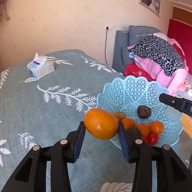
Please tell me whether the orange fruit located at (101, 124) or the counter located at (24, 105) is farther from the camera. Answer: the counter
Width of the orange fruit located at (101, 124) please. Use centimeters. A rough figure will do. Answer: 4 cm
